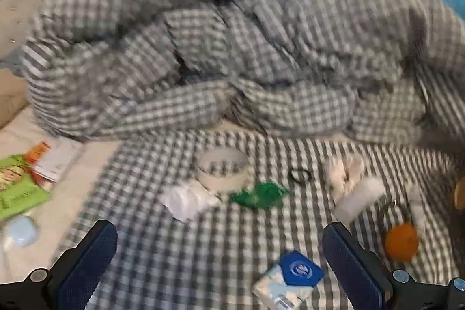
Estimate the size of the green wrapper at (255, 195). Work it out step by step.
Real size ~ 9.1 cm
Edges: (228, 198), (288, 193)
Size in the image = sqrt((288 - 228)**2 + (198 - 193)**2) = 60 px
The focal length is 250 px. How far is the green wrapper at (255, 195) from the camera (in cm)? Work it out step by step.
Distance = focal length * real size / size in the image = 250 * 9.1 / 60 = 37.9 cm
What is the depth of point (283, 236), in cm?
31.6
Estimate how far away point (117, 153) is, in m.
0.43
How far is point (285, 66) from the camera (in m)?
0.43
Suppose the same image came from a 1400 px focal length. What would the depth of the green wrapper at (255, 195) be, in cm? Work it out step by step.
Distance = focal length * real size / size in the image = 1400 * 9.1 / 60 = 212.3 cm
